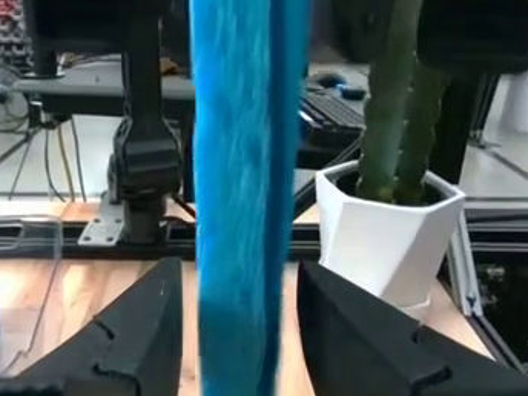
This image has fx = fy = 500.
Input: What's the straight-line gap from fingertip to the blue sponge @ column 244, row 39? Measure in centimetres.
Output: 5.2 centimetres
